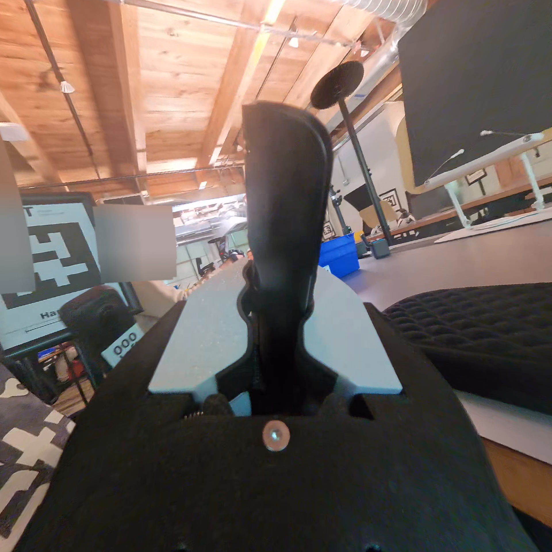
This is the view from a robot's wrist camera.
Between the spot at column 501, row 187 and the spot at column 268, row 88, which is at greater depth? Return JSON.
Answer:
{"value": "spot at column 268, row 88"}
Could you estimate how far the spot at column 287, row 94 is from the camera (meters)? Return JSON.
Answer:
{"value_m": 3.95}
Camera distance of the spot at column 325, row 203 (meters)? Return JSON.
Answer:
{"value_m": 0.06}
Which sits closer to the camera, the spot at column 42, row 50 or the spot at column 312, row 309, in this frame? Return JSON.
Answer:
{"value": "spot at column 312, row 309"}
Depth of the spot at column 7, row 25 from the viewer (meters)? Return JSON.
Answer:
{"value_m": 1.94}
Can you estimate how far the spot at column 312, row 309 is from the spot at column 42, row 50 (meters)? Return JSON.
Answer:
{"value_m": 3.73}
